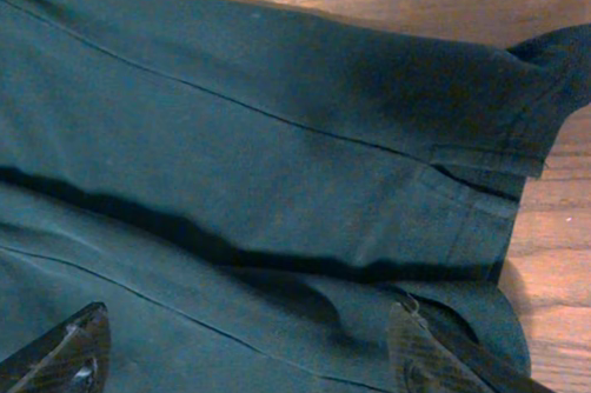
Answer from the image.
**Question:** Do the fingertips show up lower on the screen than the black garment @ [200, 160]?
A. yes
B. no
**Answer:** A

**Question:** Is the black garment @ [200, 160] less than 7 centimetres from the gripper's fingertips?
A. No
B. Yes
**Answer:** A

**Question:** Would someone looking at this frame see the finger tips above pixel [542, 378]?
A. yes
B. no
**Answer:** A

